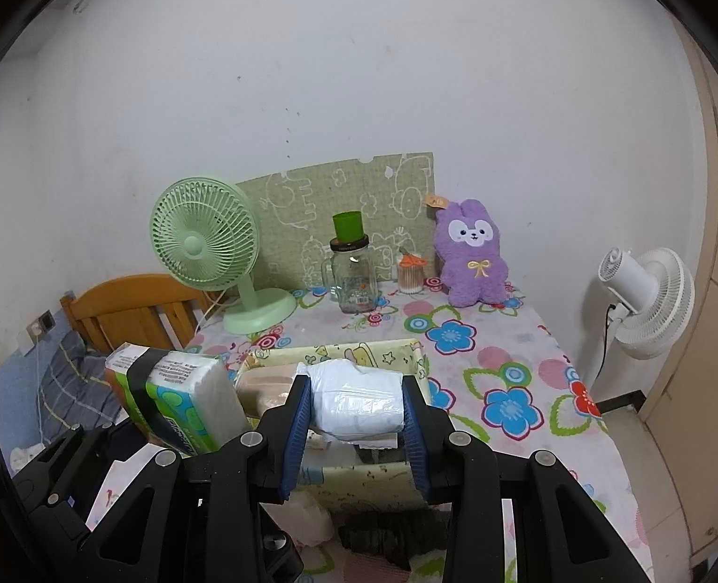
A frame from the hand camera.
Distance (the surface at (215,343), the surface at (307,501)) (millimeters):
443
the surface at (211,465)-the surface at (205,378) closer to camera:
surface at (211,465)
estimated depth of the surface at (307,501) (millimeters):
171
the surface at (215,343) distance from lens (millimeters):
531
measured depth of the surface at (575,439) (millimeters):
228
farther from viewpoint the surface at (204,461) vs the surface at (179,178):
surface at (179,178)
